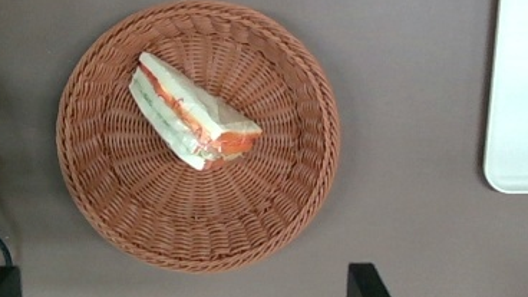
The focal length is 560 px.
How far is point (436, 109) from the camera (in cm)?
63.7
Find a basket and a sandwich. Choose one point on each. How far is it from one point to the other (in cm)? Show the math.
Basket: pixel (225, 223), depth: about 63.4 cm
Sandwich: pixel (191, 112), depth: about 51.9 cm
Gap in the image plane: about 13.4 cm
Depth gap = 63.4 - 51.9 = 11.5 cm
Straight-line distance = sqrt(gap in the image plane^2 + depth gap^2) = sqrt(13.4^2 + 11.5^2) = 17.7 cm
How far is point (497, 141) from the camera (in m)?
0.64
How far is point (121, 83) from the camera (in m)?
0.61
